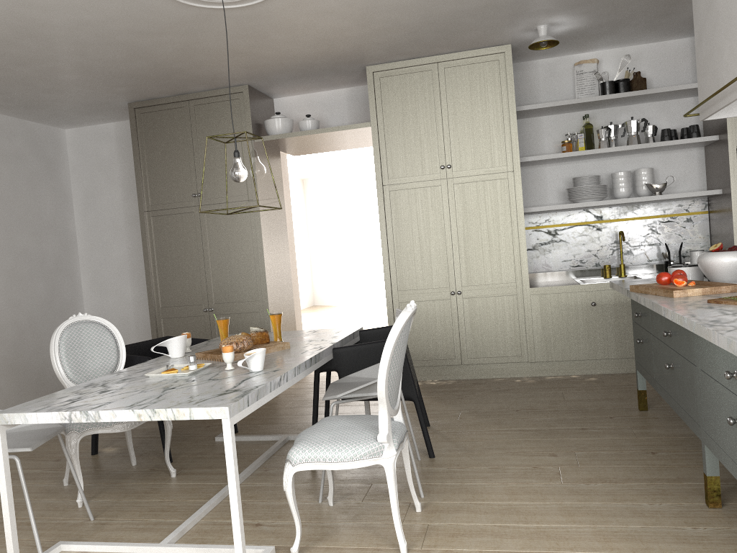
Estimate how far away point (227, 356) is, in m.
2.596
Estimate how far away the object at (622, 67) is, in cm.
460.7
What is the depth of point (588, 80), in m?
4.768
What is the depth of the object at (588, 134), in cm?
473.8
